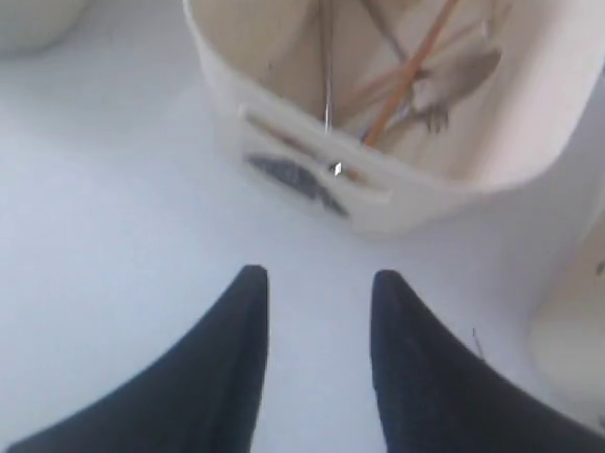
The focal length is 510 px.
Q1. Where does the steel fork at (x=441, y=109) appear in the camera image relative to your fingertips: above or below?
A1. The steel fork at (x=441, y=109) appears above the fingertips in the camera image.

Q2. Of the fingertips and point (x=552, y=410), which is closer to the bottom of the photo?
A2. Point (x=552, y=410) is nearer the bottom of the photo than the fingertips.

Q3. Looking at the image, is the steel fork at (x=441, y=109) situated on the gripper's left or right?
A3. Relative to the end effector, the steel fork at (x=441, y=109) falls on the right.

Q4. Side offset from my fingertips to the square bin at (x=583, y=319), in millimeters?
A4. The lateral move that lines the hand up with the square bin at (x=583, y=319) is 144mm right.

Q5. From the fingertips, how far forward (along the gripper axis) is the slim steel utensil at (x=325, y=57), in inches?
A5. The slim steel utensil at (x=325, y=57) lies ahead of the gripper tips, along the gripper axis, by 11.0in.

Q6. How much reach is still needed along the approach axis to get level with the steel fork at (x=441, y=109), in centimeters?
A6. The forward offset of the steel fork at (x=441, y=109) from the gripper's fingertips along the tool axis is 26.7cm.

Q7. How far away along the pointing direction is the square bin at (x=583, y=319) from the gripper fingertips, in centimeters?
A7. The gripper's remaining advance to be level with the square bin at (x=583, y=319) is 14.3cm.

